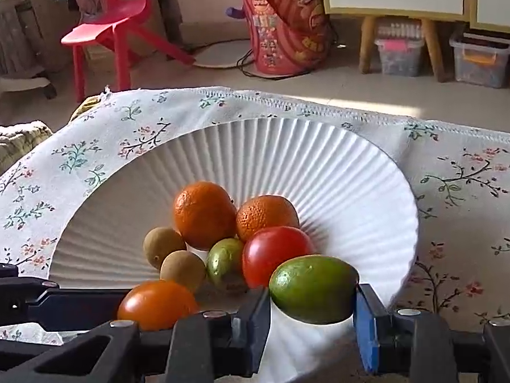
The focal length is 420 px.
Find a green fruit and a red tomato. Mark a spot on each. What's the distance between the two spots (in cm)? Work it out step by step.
Green fruit: pixel (312, 288), depth ≈ 13.3 cm
Red tomato: pixel (274, 245), depth ≈ 19.9 cm
Gap in the image plane ≈ 1.9 cm
Depth gap = 19.9 − 13.3 = 6.6 cm
Straight-line distance = √(gap in the image plane² + depth gap²) = √(1.9² + 6.6²) = 6.9 cm
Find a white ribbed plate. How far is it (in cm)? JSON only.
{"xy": [349, 193], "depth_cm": 24.5}
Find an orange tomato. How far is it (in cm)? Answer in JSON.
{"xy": [154, 304], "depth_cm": 16.0}
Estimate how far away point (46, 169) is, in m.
0.351
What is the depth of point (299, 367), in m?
0.152
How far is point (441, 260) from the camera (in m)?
0.235
